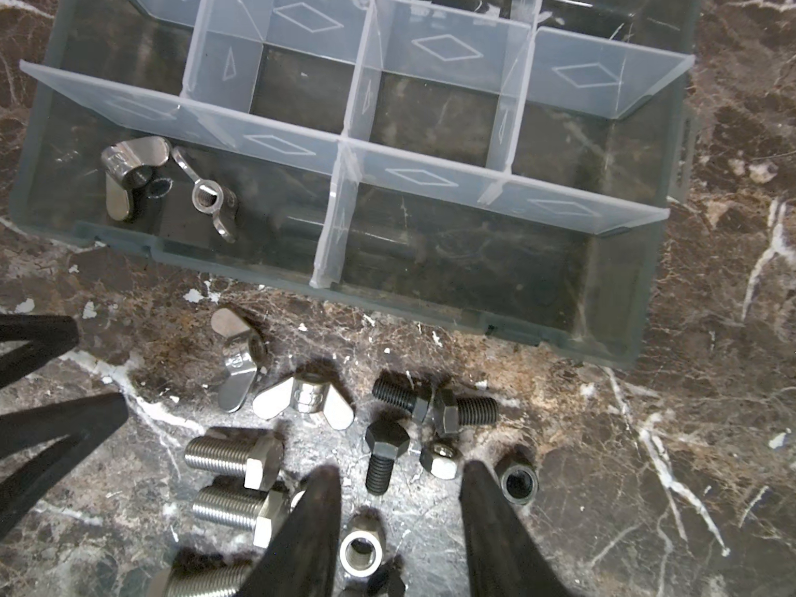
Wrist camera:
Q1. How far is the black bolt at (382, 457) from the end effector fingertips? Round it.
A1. roughly 10cm

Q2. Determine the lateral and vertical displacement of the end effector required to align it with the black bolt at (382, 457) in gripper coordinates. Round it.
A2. left 1cm / down 7cm

